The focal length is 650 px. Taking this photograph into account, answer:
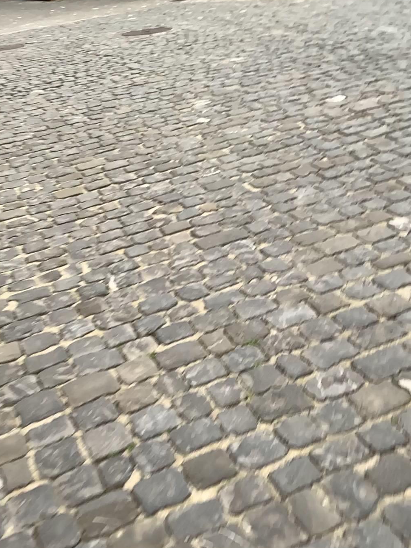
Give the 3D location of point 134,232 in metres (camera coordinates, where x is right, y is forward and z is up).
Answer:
(-0.35, 3.20, 0.21)

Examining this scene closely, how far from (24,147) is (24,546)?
3.78 metres

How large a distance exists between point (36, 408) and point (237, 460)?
71cm

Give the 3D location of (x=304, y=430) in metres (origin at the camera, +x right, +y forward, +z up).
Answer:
(0.29, 1.90, -0.46)

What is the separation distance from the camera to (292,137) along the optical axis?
428 cm

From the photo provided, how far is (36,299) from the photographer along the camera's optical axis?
272 centimetres

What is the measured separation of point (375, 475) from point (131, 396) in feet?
2.62

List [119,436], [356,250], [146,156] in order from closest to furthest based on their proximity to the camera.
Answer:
[119,436]
[356,250]
[146,156]

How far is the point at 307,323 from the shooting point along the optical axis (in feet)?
7.77

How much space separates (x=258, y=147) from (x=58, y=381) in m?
2.46

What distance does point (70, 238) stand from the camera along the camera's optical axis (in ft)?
10.6

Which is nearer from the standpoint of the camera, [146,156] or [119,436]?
[119,436]

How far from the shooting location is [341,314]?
94.5 inches

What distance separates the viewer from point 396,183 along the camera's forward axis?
11.2 feet

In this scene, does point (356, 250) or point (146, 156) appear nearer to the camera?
point (356, 250)

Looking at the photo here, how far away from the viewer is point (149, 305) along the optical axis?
258 centimetres

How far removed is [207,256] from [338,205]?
784mm

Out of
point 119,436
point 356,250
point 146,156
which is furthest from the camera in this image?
point 146,156

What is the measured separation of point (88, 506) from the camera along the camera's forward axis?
5.67 ft

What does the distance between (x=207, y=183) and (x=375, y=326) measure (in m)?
1.66

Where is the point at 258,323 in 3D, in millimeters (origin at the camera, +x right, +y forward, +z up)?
(196, 2397, -183)

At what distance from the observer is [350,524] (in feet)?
5.24
